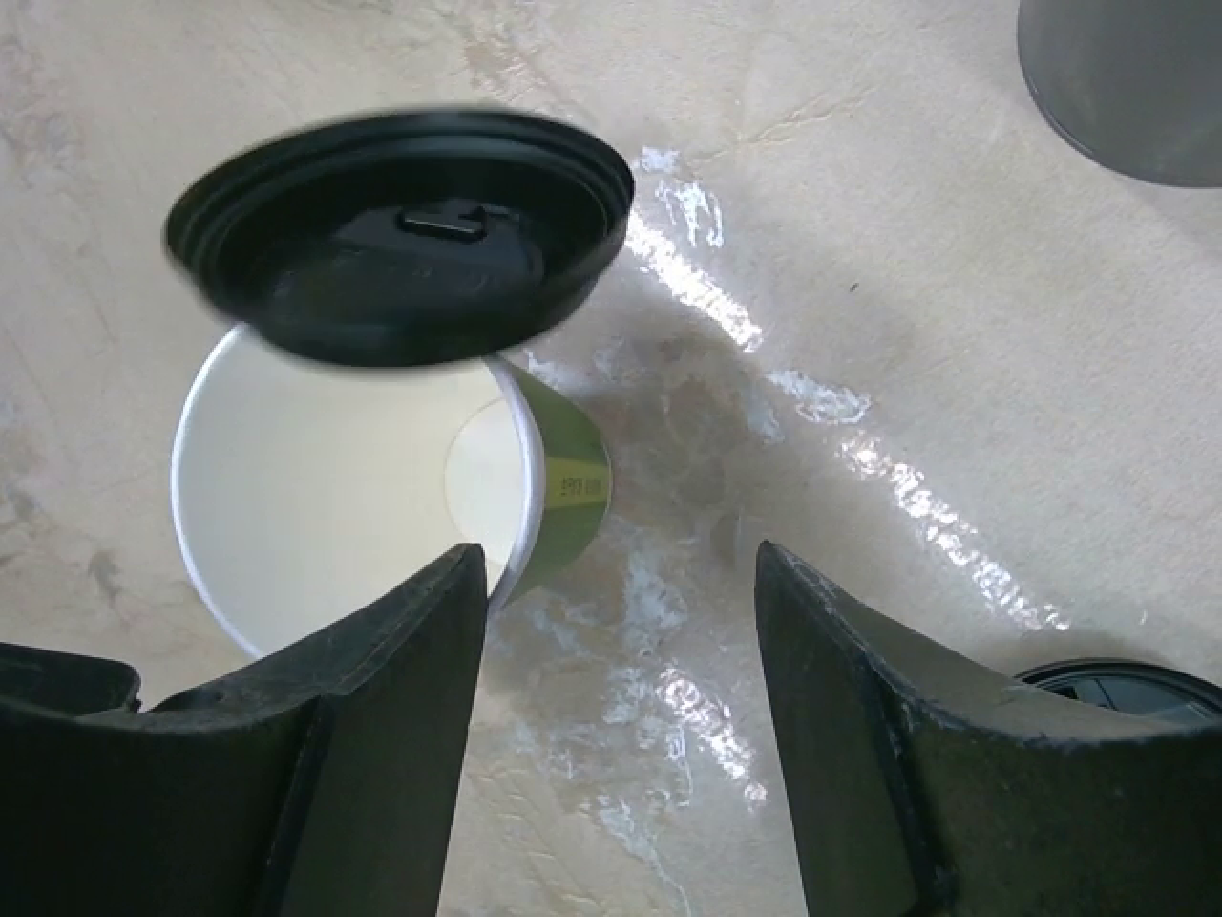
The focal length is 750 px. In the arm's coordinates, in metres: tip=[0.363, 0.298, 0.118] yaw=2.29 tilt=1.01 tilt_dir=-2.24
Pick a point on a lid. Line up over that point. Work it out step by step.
Lid: at (1138, 688)
Where the gripper would land: (707, 557)
Error right in the image ≈ 0.117 m
Error up in the image ≈ -0.033 m
Image right, in the arm's axes = (cos(yaw), sin(yaw)) = (cos(2.29), sin(2.29)) = (-0.659, 0.752)
Image up, in the arm's axes = (-sin(yaw), cos(yaw)) = (-0.752, -0.659)
Move = error right · image right + error up · image up = 0.117 · (-0.659, 0.752) + (-0.033) · (-0.752, -0.659) = (-0.052, 0.110) m
New position = tip + move = (0.363, 0.298) + (-0.052, 0.110) = (0.311, 0.408) m
Length of the move = √((-0.052)² + 0.110²) = 0.122 m
Lined up before the move (within 0.02 m)? 0.122 ≥ 0.02, so no
